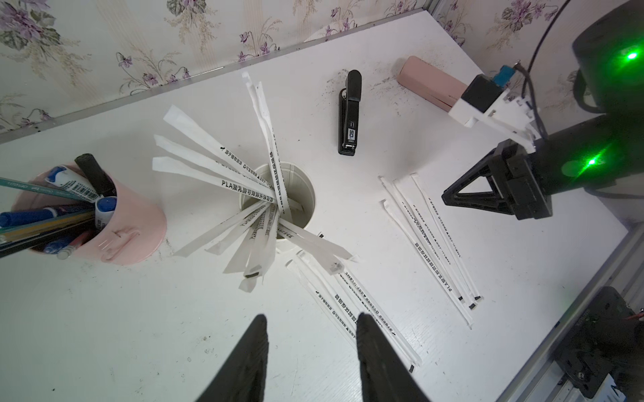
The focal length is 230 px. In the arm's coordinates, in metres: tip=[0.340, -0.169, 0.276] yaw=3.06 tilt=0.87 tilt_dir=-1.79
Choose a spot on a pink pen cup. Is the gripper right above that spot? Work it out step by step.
Pink pen cup: pixel (130, 238)
Where the gripper would land: (288, 304)
Gap right in the picture ≈ -0.193 m
Gap up in the picture ≈ 0.071 m
Picture right, in the arm's axes = (cos(yaw), sin(yaw)) = (cos(3.06), sin(3.06)) = (-0.997, 0.082)
Picture up, in the arm's axes = (-sin(yaw), cos(yaw)) = (-0.082, -0.997)
Move = gap right * picture right + gap up * picture up = -0.193 * (-0.997, 0.082) + 0.071 * (-0.082, -0.997) = (0.187, -0.087) m
Goal = tip + move = (0.340, -0.169) + (0.187, -0.087) = (0.527, -0.256) m
Distance to move = sqrt(0.187^2 + (-0.087)^2) = 0.206 m
Lined up (within 0.02 m)? 0.206 >= 0.02, so no
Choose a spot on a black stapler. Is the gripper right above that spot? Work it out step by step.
Black stapler: pixel (350, 94)
Where the gripper would land: (288, 304)
Gap right in the picture ≈ 0.095 m
Gap up in the picture ≈ 0.342 m
Picture right, in the arm's axes = (cos(yaw), sin(yaw)) = (cos(3.06), sin(3.06)) = (-0.997, 0.082)
Picture up, in the arm's axes = (-sin(yaw), cos(yaw)) = (-0.082, -0.997)
Move = gap right * picture right + gap up * picture up = 0.095 * (-0.997, 0.082) + 0.342 * (-0.082, -0.997) = (-0.123, -0.333) m
Goal = tip + move = (0.340, -0.169) + (-0.123, -0.333) = (0.217, -0.502) m
Distance to move = sqrt((-0.123)^2 + (-0.333)^2) = 0.355 m
Lined up (within 0.02 m)? 0.355 >= 0.02, so no
